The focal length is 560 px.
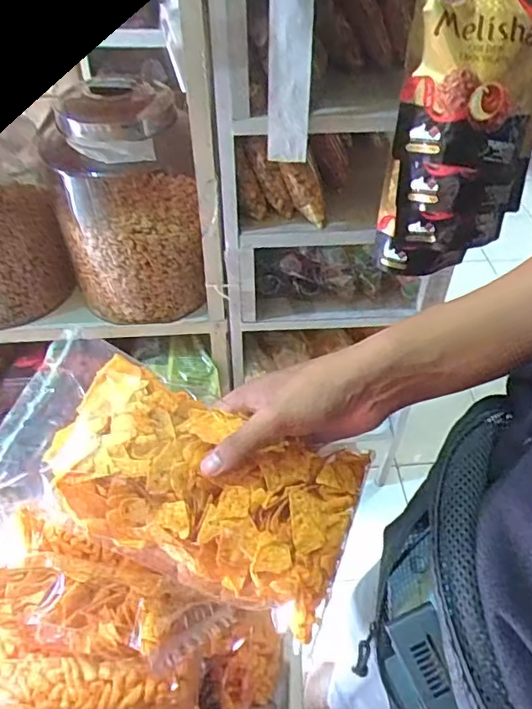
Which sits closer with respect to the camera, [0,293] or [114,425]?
[114,425]

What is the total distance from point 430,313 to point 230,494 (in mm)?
175

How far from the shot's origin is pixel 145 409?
1.253 ft

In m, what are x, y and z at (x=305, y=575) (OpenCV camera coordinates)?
(0.025, 0.142, 0.357)

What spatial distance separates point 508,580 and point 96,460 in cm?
25.3

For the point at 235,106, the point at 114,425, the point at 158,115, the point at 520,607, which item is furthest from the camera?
the point at 158,115

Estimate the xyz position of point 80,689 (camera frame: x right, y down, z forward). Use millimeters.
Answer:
(-152, 274, 456)

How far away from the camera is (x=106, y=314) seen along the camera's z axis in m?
1.000

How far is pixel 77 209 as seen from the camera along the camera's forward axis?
856mm

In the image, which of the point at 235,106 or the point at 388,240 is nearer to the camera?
the point at 235,106

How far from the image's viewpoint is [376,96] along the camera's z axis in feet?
3.264

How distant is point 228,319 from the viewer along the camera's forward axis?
3.304 feet

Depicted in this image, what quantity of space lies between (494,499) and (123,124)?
0.733m

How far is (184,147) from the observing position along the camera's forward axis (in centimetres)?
91.7

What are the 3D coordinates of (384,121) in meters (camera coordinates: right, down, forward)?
(0.162, -0.317, 0.759)

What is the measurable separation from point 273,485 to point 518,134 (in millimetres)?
551

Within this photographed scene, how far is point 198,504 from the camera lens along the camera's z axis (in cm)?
36.6

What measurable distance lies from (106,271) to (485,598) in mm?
796

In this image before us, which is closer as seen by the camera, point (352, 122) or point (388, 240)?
point (352, 122)

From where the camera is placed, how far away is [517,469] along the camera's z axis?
31.0 centimetres

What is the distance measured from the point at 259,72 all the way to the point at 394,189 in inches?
9.50

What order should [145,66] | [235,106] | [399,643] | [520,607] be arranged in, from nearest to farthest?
1. [520,607]
2. [399,643]
3. [235,106]
4. [145,66]

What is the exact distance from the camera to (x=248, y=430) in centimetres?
35.0
